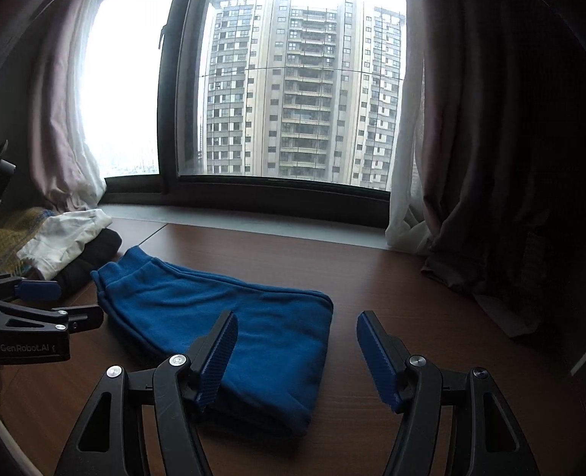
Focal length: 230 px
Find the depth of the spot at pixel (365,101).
19.8 inches

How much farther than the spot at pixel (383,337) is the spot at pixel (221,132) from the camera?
20.5 inches

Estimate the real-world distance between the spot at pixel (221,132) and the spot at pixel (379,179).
18.3 inches

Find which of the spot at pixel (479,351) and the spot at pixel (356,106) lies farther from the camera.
The spot at pixel (356,106)

